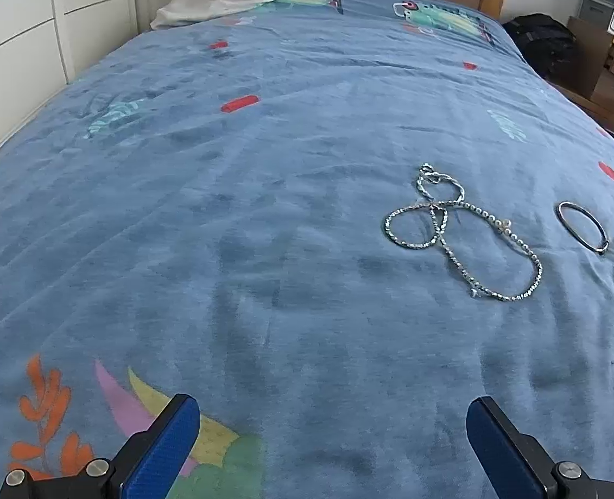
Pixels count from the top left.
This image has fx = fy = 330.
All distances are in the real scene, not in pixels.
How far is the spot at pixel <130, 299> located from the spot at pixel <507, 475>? 21 centimetres.
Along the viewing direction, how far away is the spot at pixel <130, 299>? 18 centimetres.
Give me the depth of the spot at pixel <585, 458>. 11 centimetres.
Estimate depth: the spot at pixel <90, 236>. 22 centimetres.
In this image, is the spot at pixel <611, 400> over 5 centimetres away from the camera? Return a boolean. True
